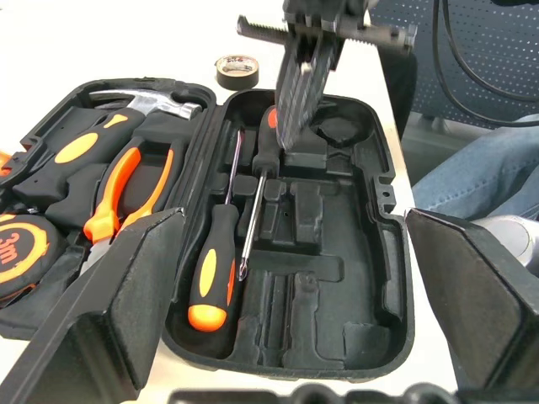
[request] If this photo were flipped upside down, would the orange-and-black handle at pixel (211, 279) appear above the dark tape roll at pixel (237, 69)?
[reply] Yes.
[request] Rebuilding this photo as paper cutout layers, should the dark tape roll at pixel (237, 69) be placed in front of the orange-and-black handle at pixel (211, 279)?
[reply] No.
